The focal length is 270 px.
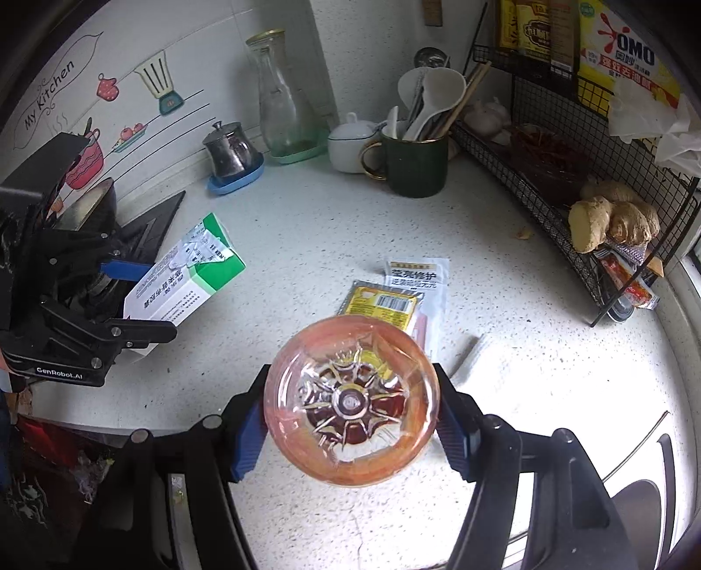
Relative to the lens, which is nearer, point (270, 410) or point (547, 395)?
point (270, 410)

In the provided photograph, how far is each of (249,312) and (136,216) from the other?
57.4cm

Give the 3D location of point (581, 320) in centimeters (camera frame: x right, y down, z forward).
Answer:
(24.7, 2.3, 20.9)

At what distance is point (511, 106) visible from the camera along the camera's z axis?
1.051ft

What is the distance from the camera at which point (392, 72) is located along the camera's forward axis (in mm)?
332

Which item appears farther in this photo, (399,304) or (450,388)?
(399,304)

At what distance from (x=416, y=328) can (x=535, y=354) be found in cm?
12.0

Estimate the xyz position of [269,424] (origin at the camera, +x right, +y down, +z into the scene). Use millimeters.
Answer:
(-30, 45, 86)

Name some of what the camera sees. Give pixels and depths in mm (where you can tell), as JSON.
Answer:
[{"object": "orange plastic bottle", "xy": [351, 401], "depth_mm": 90}, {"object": "white sachet", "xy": [416, 273], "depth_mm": 272}, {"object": "glass carafe", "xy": [280, 101]}, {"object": "steel pot", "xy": [229, 148], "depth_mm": 396}, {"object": "white sugar pot", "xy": [351, 144], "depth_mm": 367}]

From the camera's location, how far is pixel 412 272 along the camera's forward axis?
0.272 metres

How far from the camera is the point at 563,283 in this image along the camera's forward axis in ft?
0.777

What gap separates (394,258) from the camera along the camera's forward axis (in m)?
0.287

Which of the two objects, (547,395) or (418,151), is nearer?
(547,395)

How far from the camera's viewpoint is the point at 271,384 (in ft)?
0.296

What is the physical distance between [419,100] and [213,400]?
17.23 inches

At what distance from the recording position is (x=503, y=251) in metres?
0.274

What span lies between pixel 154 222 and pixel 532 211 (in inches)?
26.71

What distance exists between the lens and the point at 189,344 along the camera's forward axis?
0.267 m
